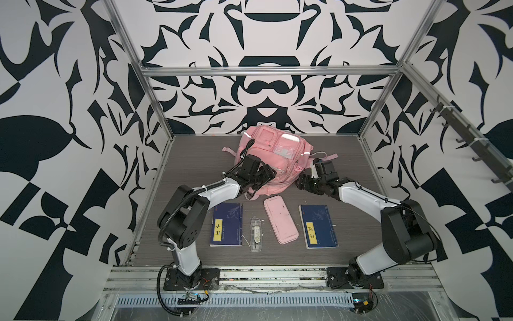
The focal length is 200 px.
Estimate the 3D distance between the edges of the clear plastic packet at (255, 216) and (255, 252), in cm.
14.3
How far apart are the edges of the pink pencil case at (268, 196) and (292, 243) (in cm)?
22.4
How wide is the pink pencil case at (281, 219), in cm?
9.7
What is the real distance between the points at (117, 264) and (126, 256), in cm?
4.3
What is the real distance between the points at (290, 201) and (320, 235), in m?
0.193
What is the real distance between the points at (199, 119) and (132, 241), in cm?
70.0
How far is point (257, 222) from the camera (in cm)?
88.8
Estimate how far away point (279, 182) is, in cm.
97.5
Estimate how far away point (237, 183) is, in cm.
66.5
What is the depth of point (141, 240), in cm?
85.4
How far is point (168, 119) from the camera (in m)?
1.196
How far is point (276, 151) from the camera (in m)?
1.109
